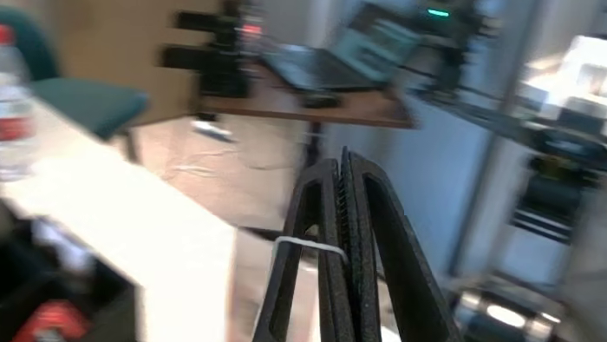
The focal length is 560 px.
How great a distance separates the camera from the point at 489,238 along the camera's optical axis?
1.565 meters

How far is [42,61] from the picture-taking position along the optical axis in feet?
5.725

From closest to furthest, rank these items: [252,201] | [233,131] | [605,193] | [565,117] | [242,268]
[242,268]
[565,117]
[605,193]
[252,201]
[233,131]

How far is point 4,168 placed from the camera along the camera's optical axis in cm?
77.4

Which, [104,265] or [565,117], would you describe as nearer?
[104,265]

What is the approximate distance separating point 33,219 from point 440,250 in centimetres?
132.2

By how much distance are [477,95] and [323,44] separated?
56.6 cm

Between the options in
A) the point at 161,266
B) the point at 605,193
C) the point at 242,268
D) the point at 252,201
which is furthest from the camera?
the point at 252,201

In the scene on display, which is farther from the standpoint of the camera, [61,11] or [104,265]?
[61,11]

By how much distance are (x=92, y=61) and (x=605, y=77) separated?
2069mm

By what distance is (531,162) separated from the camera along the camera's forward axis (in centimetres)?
120.5

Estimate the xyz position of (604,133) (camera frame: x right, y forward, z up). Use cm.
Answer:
(61.2, 113.7, 7.6)

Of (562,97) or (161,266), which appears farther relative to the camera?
(562,97)

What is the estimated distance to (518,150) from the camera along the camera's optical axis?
1.448 meters

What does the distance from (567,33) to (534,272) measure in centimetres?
66.5

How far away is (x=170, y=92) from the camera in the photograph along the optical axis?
2885 millimetres

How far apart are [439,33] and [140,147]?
6.064 ft

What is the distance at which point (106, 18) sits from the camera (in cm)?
245.6

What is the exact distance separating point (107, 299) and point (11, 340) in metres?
0.087

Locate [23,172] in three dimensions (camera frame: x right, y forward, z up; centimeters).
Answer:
(-39.8, 78.5, -0.2)

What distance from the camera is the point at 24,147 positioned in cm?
76.9

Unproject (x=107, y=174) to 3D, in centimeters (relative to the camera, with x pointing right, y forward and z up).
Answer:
(-28.7, 81.5, -0.4)

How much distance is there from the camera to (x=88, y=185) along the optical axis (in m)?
0.784
